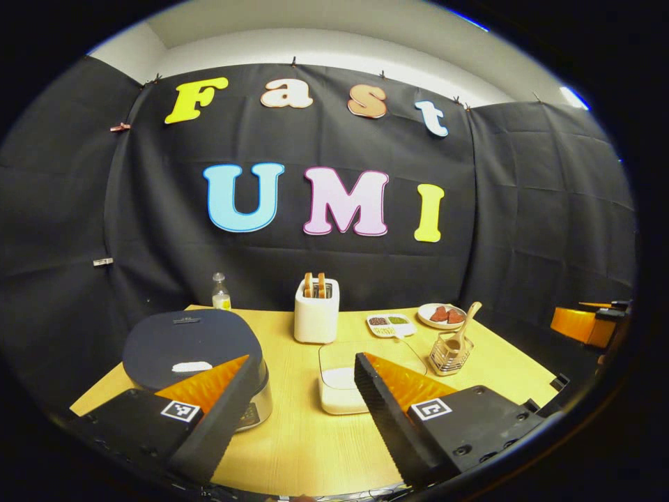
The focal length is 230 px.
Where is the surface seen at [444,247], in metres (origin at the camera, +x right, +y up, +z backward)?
(0.476, 0.020, -0.879)

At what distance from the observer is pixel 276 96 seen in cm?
74.3

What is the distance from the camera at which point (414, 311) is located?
0.843m

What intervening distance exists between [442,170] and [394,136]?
276mm

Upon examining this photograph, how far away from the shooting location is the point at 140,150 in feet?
2.013

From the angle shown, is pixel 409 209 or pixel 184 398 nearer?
pixel 184 398

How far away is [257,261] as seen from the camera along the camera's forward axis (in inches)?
31.47

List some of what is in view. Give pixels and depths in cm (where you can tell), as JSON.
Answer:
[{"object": "small bottle", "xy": [219, 293], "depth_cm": 65.3}, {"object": "divided dish", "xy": [390, 324], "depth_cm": 69.8}, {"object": "white toaster", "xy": [317, 310], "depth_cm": 55.6}, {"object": "white rice box", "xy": [348, 381]}, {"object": "rice cooker", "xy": [187, 344]}, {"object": "holder", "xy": [450, 351], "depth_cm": 38.7}]

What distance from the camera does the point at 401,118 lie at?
2.749ft

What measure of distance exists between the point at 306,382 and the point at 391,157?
928 millimetres

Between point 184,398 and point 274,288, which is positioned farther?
point 274,288

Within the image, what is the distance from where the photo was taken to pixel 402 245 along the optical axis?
0.857 metres

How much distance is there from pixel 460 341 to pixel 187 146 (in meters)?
1.184

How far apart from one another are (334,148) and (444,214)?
0.557 meters

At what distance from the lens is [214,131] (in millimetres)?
710

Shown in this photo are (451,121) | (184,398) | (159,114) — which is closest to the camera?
(184,398)

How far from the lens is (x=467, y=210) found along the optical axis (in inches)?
35.07

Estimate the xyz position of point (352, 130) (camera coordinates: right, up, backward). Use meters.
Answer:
(0.092, 0.574, -0.814)
